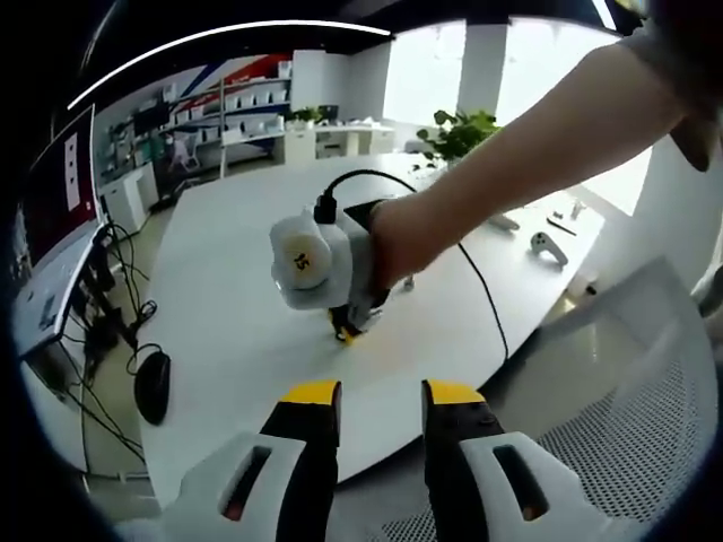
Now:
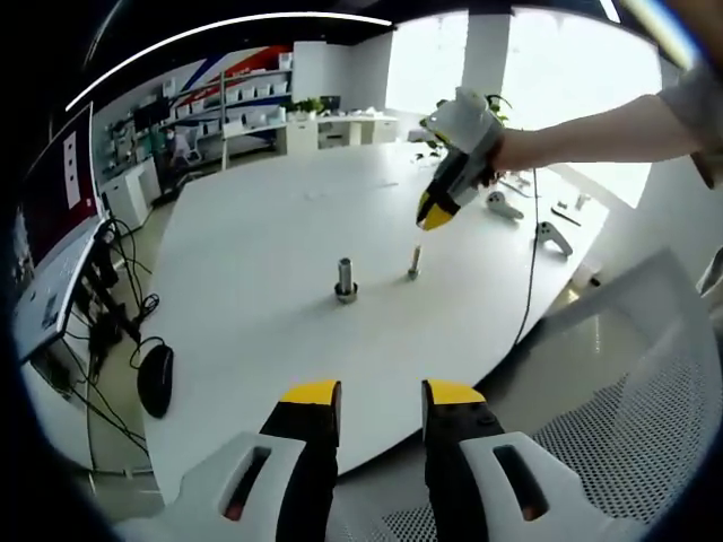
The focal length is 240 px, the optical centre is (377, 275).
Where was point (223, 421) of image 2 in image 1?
[220, 429]
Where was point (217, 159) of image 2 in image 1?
[215, 167]
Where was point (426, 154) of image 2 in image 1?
[423, 165]
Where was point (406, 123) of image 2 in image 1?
[403, 134]
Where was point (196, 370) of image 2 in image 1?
[193, 378]
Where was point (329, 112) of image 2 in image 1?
[327, 121]
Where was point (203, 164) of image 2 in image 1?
[202, 171]
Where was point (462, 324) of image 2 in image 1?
[458, 335]
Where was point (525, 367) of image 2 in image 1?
[521, 376]
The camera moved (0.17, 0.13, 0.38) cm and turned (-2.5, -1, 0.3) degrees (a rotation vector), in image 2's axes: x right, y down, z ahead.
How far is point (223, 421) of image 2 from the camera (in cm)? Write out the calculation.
Same point in image 1: (220, 429)
Lens distortion: too large to triangulate
Depth by eye ≈ 19.7 cm
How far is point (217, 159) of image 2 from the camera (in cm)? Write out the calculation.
Same point in image 1: (215, 167)
Lens distortion: too large to triangulate
Depth by eye ≈ 354.7 cm
